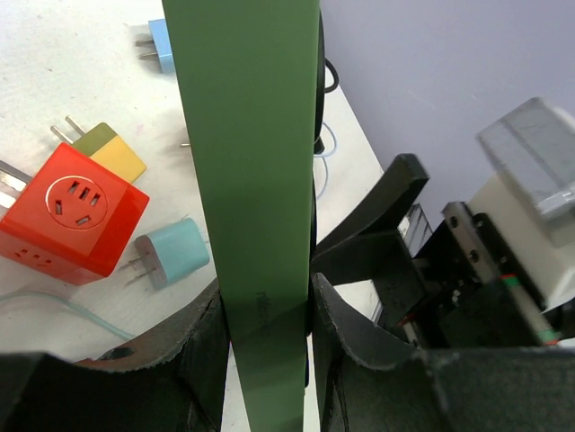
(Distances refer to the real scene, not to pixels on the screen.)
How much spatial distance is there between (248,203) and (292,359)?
76mm

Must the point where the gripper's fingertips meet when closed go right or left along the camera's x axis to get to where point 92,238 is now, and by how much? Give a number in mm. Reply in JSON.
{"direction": "left", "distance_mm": 105}

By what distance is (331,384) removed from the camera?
0.078m

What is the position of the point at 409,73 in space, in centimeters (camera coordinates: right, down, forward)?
(19.5, -24.5, 58.6)

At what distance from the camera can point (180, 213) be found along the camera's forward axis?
1.013ft

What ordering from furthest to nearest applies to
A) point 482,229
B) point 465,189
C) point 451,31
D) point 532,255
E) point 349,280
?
point 465,189, point 451,31, point 349,280, point 482,229, point 532,255

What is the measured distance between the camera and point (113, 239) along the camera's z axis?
20.5 cm

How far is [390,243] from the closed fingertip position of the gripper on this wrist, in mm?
90

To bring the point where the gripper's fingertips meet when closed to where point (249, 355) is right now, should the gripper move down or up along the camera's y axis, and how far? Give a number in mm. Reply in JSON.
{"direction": "down", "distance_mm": 27}

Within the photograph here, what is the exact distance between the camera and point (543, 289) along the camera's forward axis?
0.136 m

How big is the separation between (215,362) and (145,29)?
336mm

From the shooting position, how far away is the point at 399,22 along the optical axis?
553 mm

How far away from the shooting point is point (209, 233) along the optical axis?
3.68 inches

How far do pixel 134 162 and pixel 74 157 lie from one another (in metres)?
0.063

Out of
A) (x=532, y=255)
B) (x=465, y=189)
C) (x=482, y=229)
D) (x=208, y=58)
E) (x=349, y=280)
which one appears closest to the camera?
(x=208, y=58)

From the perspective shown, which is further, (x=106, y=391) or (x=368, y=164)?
(x=368, y=164)

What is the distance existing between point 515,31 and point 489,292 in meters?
0.516

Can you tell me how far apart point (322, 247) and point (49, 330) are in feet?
0.590

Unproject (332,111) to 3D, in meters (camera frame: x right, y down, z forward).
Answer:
(0.062, -0.170, 0.552)

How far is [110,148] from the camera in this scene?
0.248 meters

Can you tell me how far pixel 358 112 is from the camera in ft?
2.162

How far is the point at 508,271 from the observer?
14.9 centimetres

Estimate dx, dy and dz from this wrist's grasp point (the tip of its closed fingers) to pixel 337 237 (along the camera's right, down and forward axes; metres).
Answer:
(0.034, -0.014, 0.057)

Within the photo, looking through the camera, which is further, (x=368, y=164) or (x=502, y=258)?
(x=368, y=164)

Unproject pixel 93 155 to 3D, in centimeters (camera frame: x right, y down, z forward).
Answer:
(-13.7, -4.4, 23.8)

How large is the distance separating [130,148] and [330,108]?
358 millimetres
